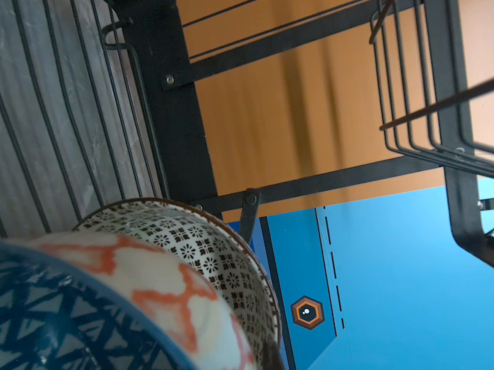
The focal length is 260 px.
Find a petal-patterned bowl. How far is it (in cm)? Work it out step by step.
Pixel: (163, 222)
Endpoints: (118, 202), (280, 323)
Size in pixels = √((280 - 118)² + (323 - 202)²) = 202 px
True size ≈ 9.4 cm
Distance from the camera = focal length · true size / size in pixels = 260 · 9.4 / 202 = 12.1 cm
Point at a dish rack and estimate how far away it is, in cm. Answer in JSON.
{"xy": [145, 153], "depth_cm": 22.1}
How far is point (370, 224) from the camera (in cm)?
32.7
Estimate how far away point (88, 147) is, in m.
0.181
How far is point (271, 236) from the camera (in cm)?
35.6
